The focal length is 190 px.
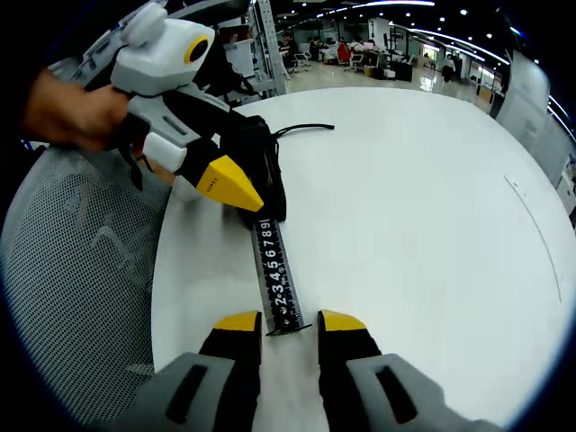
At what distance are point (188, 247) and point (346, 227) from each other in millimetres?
160

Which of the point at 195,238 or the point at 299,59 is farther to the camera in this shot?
the point at 299,59

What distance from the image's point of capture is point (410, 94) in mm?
413

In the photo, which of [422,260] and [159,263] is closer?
[422,260]

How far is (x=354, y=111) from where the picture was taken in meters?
0.321

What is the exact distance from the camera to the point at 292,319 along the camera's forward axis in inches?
4.56

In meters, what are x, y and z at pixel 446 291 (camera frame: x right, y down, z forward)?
(0.135, 0.059, 0.115)

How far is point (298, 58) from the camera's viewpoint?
3.446m

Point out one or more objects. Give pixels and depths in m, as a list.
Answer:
- case (260, 157): 0.139 m

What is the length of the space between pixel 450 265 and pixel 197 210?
0.278m

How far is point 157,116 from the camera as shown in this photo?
10.0cm

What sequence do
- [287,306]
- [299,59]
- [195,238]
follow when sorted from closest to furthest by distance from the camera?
[287,306] < [195,238] < [299,59]

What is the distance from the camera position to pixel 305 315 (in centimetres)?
12.9

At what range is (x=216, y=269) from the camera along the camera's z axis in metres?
0.160

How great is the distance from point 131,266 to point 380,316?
0.819 feet

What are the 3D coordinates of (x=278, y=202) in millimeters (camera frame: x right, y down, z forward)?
(-11, -17, 159)

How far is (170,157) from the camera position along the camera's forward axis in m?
0.106

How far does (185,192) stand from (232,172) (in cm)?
15.2
